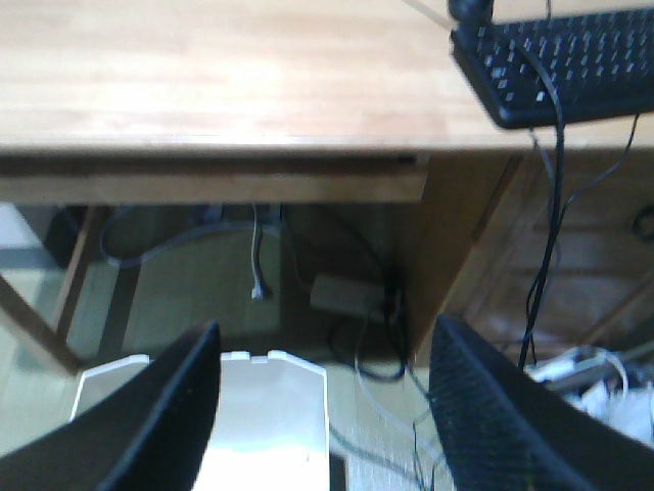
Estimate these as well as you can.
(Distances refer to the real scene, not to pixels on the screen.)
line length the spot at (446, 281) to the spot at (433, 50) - 400 mm
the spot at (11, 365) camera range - 1114 mm
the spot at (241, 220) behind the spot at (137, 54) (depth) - 813 mm
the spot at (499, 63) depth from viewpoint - 559 mm
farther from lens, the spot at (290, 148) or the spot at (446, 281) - the spot at (446, 281)
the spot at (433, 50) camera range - 620 mm
